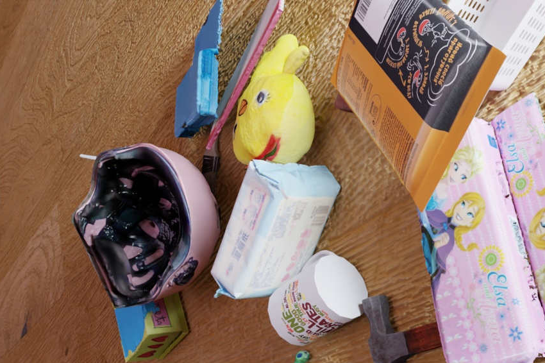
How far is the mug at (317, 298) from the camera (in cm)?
67.6
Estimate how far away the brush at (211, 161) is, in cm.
92.1
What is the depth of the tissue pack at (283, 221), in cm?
70.5
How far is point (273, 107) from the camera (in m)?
0.696
